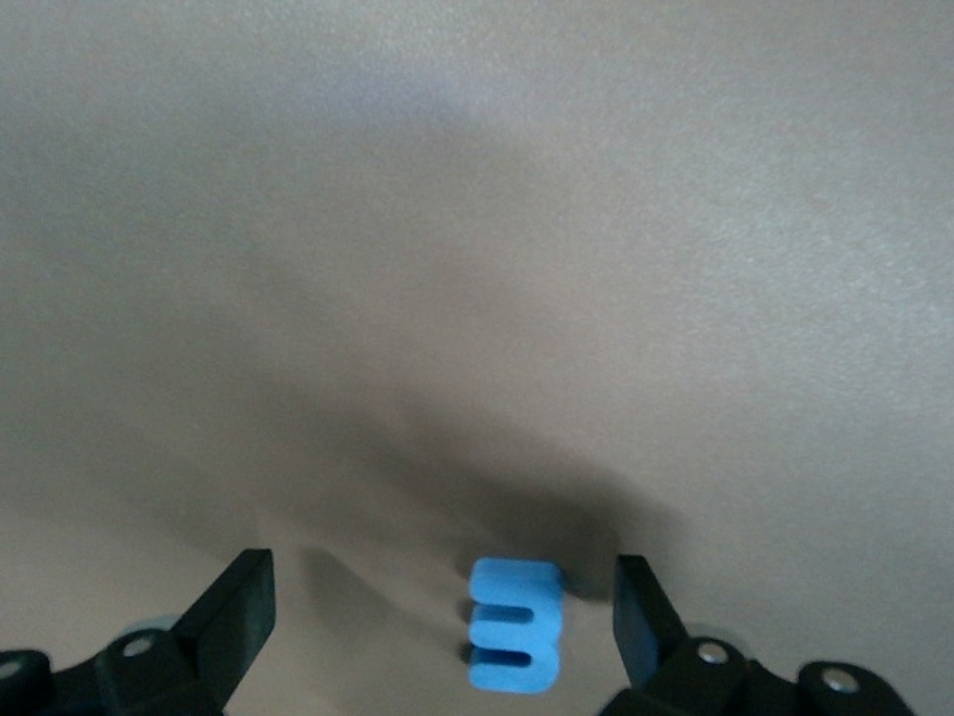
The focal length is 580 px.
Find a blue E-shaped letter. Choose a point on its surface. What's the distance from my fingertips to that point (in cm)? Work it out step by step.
Where the fingertips would meet: at (445, 583), depth ≈ 16.4 cm
Blue E-shaped letter: at (513, 628), depth ≈ 14.6 cm
Forward = object depth − fingertip depth = 14.6 − 16.4 = -1.8 cm
Right of the fingertips ≈ 1.8 cm
Down from the fingertips ≈ 0.5 cm
Straight-line distance = √(forward² + right² + down²) = √((-1.8)² + 1.8² + 0.5²) = 2.6 cm
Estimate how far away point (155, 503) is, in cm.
15.9
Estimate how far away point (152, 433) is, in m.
0.15
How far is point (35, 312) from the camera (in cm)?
14.8
